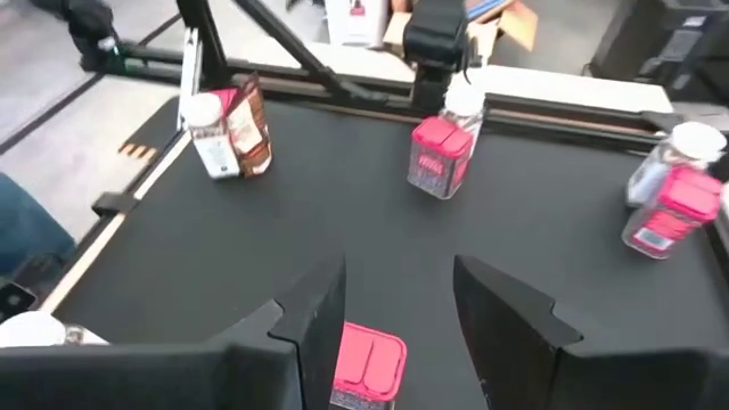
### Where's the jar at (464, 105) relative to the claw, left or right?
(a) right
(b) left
(a) right

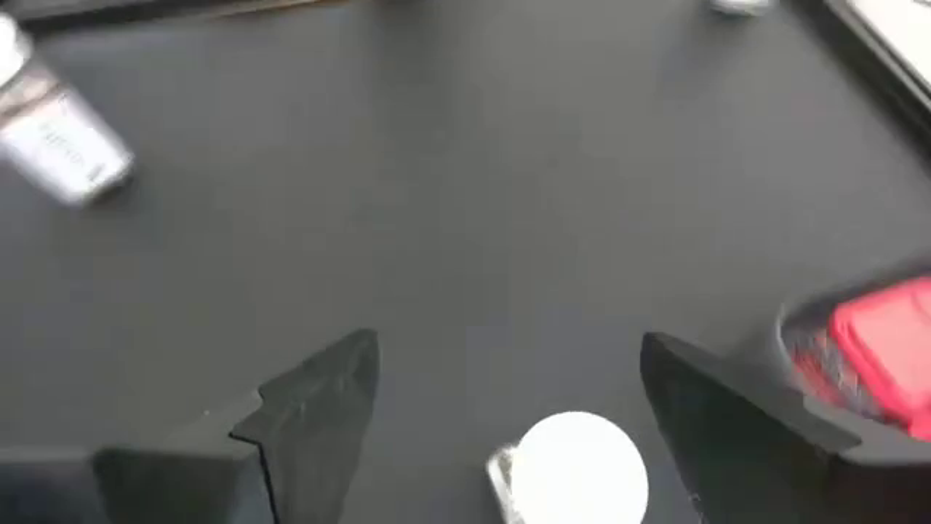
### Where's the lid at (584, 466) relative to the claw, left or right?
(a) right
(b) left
(a) right

